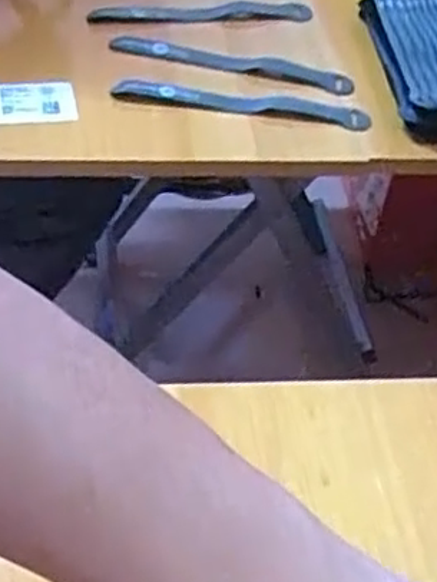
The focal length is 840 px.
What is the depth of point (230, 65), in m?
0.681
